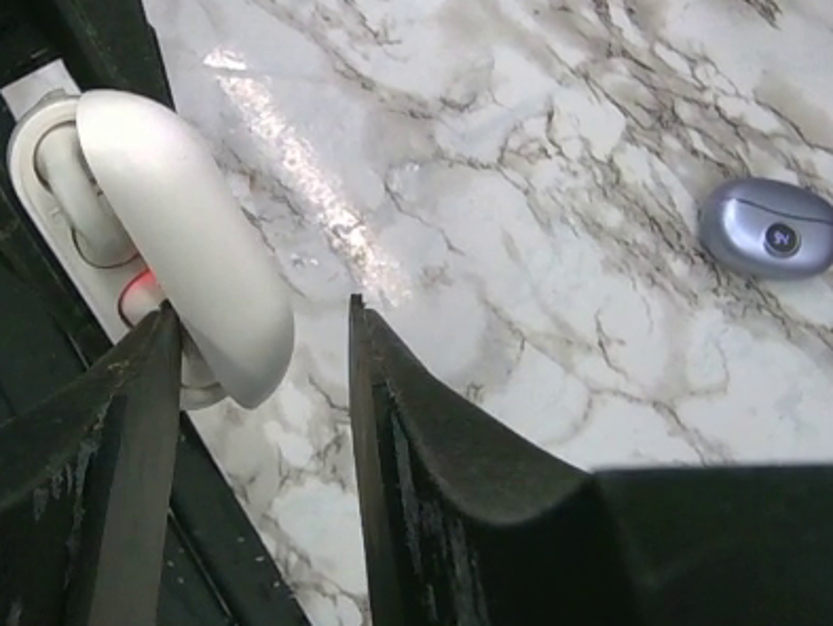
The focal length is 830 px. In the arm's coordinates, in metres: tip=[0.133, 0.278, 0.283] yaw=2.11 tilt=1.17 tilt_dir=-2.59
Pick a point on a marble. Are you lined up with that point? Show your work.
Marble: pixel (483, 11)
Spot straight below the gripper: (263, 327)
Error right in the picture ≈ 0.100 m
Error up in the picture ≈ 0.218 m
Picture right, in the arm's axes = (cos(yaw), sin(yaw)) = (cos(2.11), sin(2.11)) = (-0.513, 0.858)
Picture up, in the arm's axes = (-sin(yaw), cos(yaw)) = (-0.858, -0.513)
Move = error right × picture right + error up × picture up = 0.100 × (-0.513, 0.858) + 0.218 × (-0.858, -0.513) = (-0.238, -0.026) m
Goal = tip + move = (0.133, 0.278) + (-0.238, -0.026) = (-0.105, 0.252) m
Length of the move = √((-0.238)² + (-0.026)²) = 0.239 m
Lined up (within 0.02 m)? 0.239 ≥ 0.02, so no
